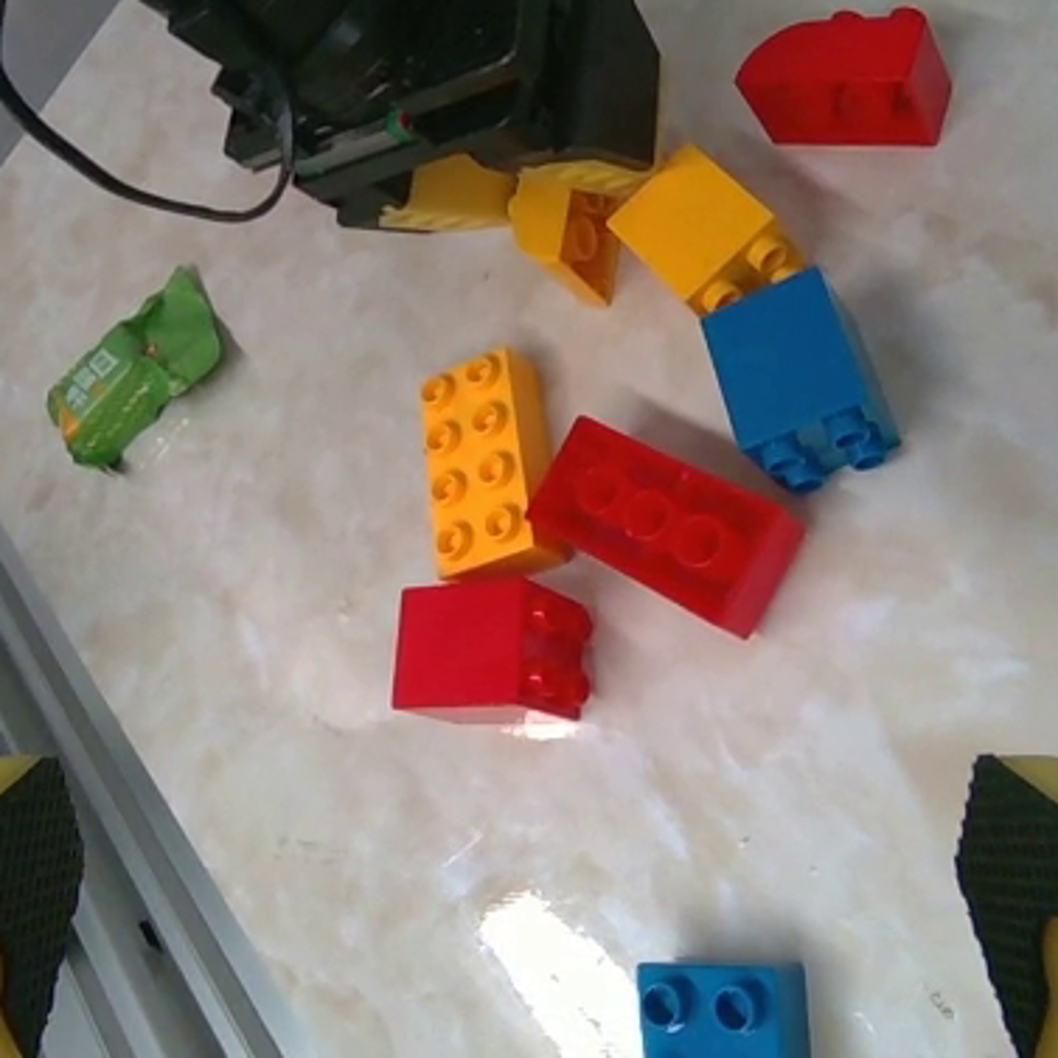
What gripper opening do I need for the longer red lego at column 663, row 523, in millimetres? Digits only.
31

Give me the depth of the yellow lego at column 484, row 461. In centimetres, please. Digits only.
31.0

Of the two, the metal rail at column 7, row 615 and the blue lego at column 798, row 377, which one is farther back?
metal rail

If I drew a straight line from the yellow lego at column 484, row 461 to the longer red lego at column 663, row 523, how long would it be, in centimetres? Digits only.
6.1

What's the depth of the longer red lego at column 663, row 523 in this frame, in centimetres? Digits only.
27.1

